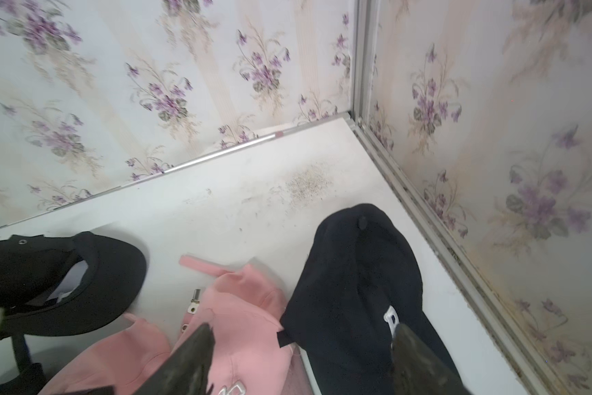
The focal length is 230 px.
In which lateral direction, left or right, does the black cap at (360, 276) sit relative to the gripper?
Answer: Should be right.
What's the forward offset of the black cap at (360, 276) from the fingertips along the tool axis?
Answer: 0.146 m in the pointing direction.
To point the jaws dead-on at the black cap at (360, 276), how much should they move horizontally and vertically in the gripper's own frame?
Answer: Move 0.073 m to the right and 0.105 m down.
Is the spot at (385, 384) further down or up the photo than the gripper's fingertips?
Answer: The spot at (385, 384) is further down in the photo.
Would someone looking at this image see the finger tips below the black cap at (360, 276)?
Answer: Yes.
